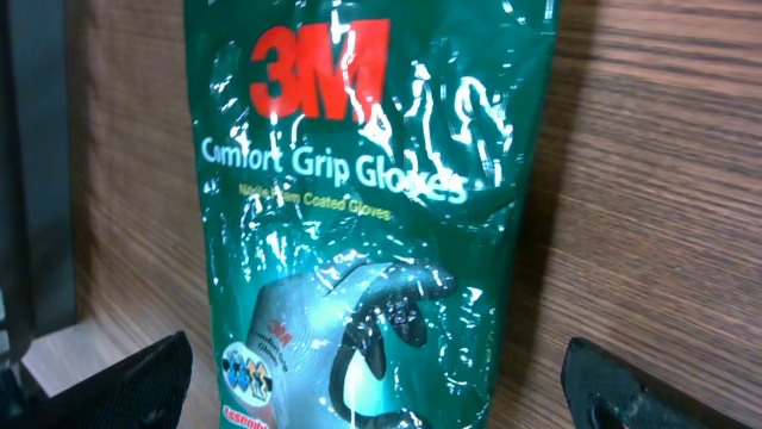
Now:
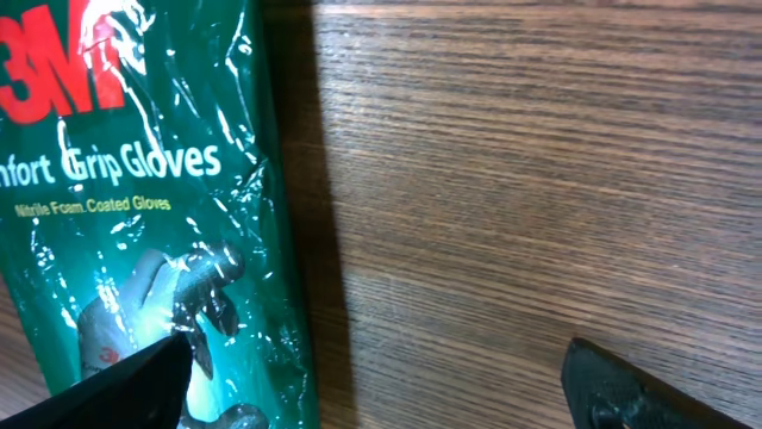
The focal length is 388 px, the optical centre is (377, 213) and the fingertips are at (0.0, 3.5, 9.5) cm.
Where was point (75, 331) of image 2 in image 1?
[254, 299]
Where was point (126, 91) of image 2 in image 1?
[382, 111]
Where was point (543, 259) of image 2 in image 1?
out of view
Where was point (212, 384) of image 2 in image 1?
[379, 384]
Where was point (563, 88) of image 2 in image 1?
out of view
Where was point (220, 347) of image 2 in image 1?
[397, 353]
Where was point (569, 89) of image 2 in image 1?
out of view
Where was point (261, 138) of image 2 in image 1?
[518, 182]
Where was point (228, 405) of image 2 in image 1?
[391, 408]
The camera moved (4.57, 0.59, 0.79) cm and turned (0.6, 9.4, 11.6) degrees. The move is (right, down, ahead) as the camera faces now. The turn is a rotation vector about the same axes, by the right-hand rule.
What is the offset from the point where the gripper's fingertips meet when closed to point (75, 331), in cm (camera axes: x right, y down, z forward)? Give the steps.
Match in image 1: (254, 299)
Lens distortion: small
Corrected for the turn = (254, 299) rotated by (-0.6, -9.4, -11.6) degrees = (202, 340)
Parallax in x = 202 − 75 = 127 px
Pixels from centre = 202 − 377 = -175 px
Depth = (focal length × move right − pixels from centre × move ahead) / parallax = (388 × 4.57 − (-175) × 0.79) / 127 = (1773.16 − (-138.25)) / 127 = 1911.41 / 127 = 15.1 cm
Right of the camera ≈ -12.0 cm
Down from the camera ≈ 4.6 cm
From the fingertips = (right, down, depth) − fingertips = (-12.0, 4.6, 15.1) − (0.0, 3.5, 9.5) = (-12.0, 1.1, 5.6) cm
Between the fingers? no
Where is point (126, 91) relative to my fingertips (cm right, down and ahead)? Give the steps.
Match in image 1: (382, 111)
Lens distortion: small
Corrected for the turn = (382, 111) rotated by (-0.6, -9.4, -11.6) degrees = (298, 121)
Parallax in x = 298 − 126 = 172 px
Pixels from centre = 298 − 377 = -79 px
Depth = (focal length × move right − pixels from centre × move ahead) / parallax = (388 × 4.57 − (-79) × 0.79) / 172 = (1773.16 − (-62.41)) / 172 = 1835.57 / 172 = 10.7 cm
Right of the camera = (x − centre x) × depth / focal length = (126 − 377) × 10.7 / 388 = -6.9 cm
Down from the camera = (y − centre y) × depth / focal length = (91 − 213) × 10.7 / 388 = -3.4 cm
From the fingertips = (right, down, depth) − fingertips = (-6.9, -3.4, 10.7) − (0.0, 3.5, 9.5) = (-6.9, -6.9, 1.2) cm
Between the fingers? no
